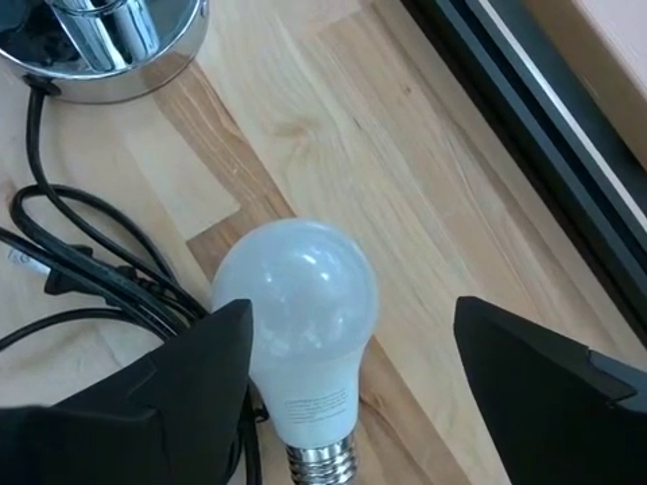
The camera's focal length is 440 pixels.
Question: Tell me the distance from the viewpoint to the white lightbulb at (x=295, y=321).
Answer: around 135 millimetres

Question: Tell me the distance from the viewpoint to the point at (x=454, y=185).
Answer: around 201 millimetres

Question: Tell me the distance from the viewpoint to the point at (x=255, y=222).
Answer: around 187 millimetres

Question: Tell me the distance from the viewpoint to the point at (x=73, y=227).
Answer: around 177 millimetres

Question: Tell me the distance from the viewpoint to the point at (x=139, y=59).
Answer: around 178 millimetres

